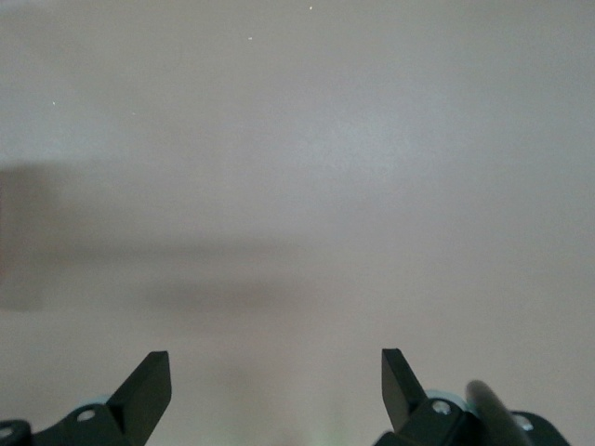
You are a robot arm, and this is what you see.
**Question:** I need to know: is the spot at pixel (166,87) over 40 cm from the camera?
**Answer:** yes

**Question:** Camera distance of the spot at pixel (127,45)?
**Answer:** 61.9 cm

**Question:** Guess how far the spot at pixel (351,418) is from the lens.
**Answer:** 69.0 cm

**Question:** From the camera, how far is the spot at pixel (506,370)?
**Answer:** 67.1 cm

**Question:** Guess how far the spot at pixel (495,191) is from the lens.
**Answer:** 63.5 cm

